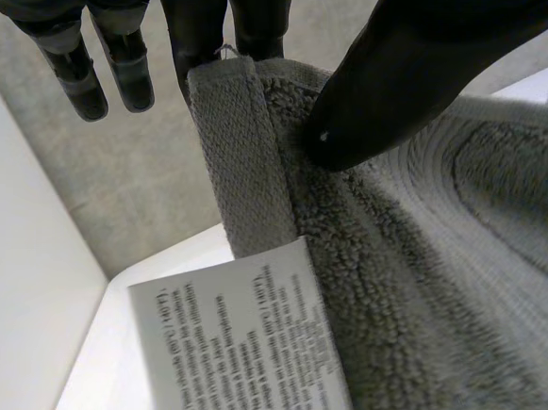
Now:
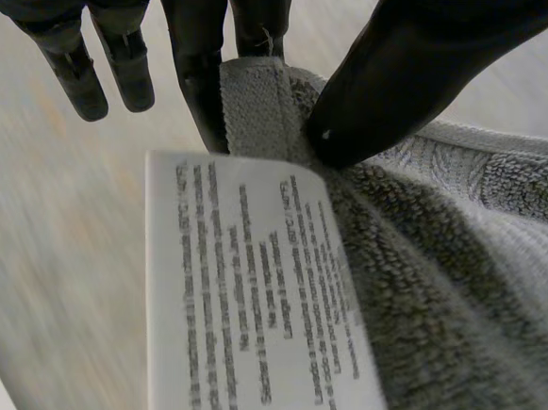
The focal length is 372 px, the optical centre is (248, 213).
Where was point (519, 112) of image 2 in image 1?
out of view
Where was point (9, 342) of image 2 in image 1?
[22, 99]
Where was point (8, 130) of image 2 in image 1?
out of view
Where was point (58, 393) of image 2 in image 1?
[64, 146]
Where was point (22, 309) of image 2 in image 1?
[30, 73]
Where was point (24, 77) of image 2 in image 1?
out of view
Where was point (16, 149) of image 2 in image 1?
out of view
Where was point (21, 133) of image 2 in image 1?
out of view
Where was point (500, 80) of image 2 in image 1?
out of view
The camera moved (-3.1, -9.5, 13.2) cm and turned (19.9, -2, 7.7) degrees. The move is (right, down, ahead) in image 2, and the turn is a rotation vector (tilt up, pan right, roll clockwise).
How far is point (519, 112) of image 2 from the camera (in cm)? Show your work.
In image 1: out of view, so can't triangulate
Estimated depth ~ 69.4 cm
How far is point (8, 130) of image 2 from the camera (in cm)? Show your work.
In image 1: out of view, so can't triangulate
Estimated depth ~ 53.7 cm
